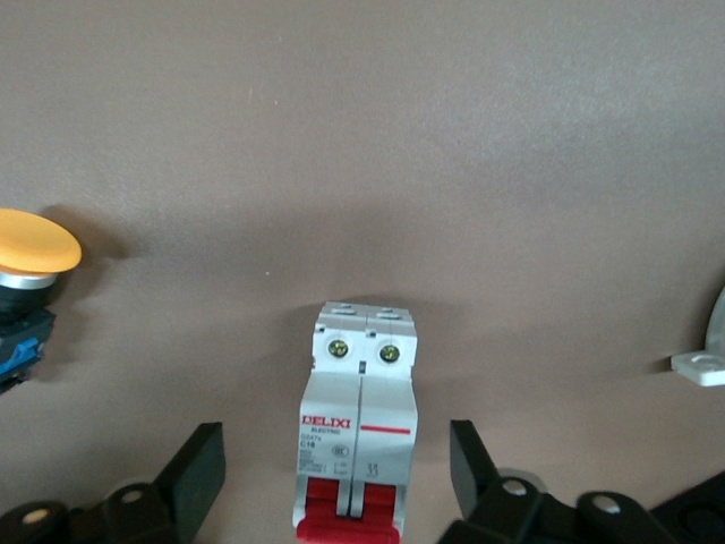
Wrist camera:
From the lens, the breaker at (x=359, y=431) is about thirteen centimetres away.
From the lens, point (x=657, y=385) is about nineteen centimetres away.
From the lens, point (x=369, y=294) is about nineteen centimetres away.
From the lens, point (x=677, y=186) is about eighteen centimetres away.
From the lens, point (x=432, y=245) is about eighteen centimetres away.
